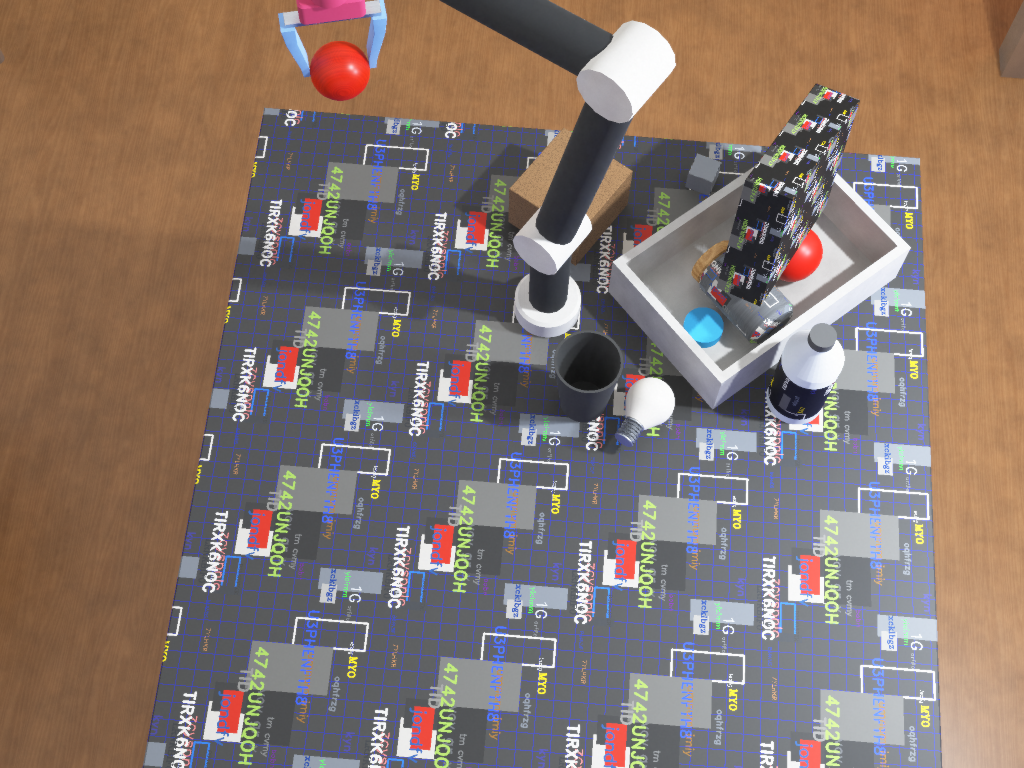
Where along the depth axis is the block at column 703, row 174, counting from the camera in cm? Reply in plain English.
Roughly 187 centimeters.
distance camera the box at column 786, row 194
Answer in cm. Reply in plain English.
Roughly 158 centimeters.
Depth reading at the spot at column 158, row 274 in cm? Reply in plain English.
Around 279 centimeters.
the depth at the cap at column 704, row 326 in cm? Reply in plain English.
Roughly 180 centimeters.
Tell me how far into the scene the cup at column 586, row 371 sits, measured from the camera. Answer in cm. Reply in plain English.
That's 176 centimeters.
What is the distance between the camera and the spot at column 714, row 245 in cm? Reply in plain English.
The depth is 179 centimeters.
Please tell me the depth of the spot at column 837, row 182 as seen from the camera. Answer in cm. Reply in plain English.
Roughly 182 centimeters.
